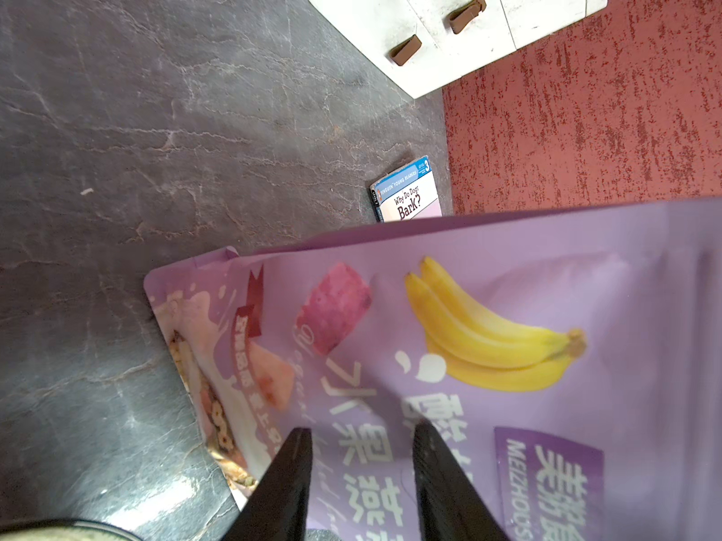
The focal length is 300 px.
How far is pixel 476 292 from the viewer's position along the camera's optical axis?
0.265ft

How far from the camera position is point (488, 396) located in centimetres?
8.4

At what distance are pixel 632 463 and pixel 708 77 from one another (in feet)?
2.197

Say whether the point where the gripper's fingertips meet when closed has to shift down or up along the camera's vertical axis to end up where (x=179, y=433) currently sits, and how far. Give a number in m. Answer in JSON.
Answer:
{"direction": "down", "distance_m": 0.036}

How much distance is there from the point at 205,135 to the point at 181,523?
0.716 feet

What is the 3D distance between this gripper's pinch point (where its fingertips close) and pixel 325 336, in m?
0.033

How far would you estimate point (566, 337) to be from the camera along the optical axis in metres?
0.073

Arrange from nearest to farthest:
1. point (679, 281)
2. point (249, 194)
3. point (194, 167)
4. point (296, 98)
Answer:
1. point (679, 281)
2. point (194, 167)
3. point (249, 194)
4. point (296, 98)

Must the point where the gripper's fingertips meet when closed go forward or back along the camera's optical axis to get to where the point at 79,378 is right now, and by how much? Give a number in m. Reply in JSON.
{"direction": "forward", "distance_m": 0.046}

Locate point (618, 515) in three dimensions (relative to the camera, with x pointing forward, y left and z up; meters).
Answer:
(0.075, -0.064, -0.057)

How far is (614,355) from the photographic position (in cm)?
7.0

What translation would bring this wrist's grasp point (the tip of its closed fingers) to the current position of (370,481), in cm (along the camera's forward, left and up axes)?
(1.0, -0.3, -1.8)

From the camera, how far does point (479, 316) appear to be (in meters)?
0.081

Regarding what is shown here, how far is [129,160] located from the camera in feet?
0.547

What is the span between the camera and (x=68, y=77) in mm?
149

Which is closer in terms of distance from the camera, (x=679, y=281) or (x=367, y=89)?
(x=679, y=281)

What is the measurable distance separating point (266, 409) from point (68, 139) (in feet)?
0.505

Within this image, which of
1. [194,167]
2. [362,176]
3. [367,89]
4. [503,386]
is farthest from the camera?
[367,89]

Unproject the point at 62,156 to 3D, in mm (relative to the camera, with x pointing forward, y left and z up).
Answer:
(144, 141, 51)

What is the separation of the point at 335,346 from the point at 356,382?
0.49 inches

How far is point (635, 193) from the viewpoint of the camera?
497 millimetres

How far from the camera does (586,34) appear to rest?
538mm

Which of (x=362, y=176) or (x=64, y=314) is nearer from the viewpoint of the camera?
(x=64, y=314)

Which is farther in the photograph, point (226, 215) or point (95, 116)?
point (226, 215)

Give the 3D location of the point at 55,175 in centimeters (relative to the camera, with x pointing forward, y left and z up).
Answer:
(14.2, 14.2, 4.2)

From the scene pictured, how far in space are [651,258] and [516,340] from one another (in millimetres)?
32

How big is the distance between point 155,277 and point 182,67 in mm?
129
